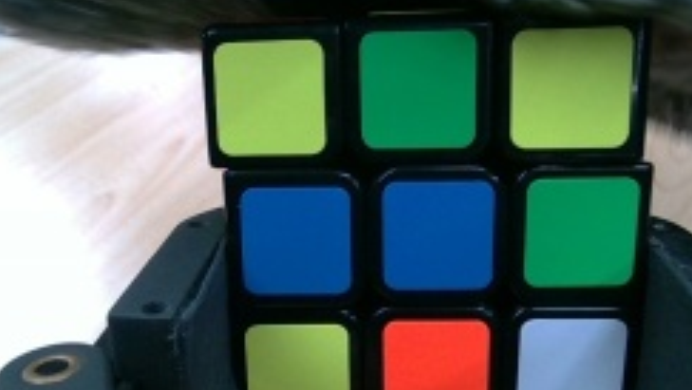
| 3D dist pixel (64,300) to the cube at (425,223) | 20.3 cm |
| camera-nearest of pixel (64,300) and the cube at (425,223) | the cube at (425,223) |
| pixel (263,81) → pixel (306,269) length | 2.7 cm |
